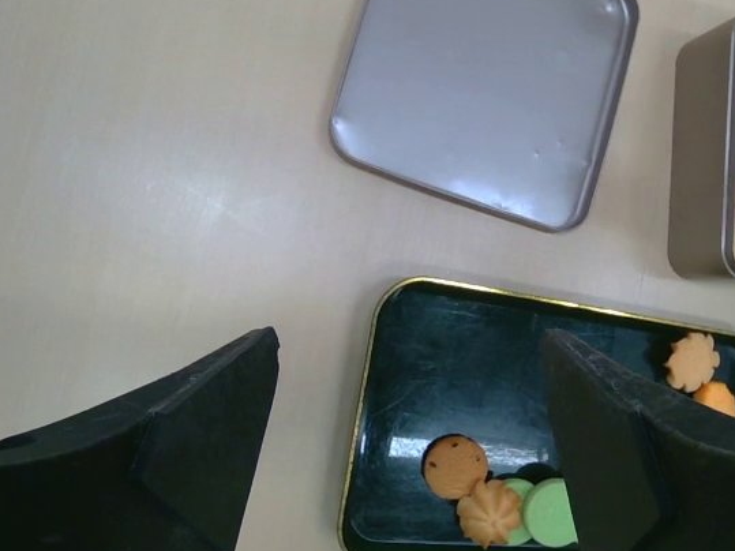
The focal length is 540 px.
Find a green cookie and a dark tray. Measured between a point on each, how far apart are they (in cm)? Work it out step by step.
Green cookie: at (548, 518), depth ≈ 34.9 cm
Dark tray: at (454, 349), depth ≈ 35.1 cm
Gap across the image ≈ 12.7 cm
Depth gap = 35.1 − 34.9 = 0.2 cm
Distance = √(gap across the image² + depth gap²) = √(12.7² + 0.2²) = 12.7 cm
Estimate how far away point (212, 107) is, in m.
0.310
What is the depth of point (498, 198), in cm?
35.8
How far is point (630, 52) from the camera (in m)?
0.383
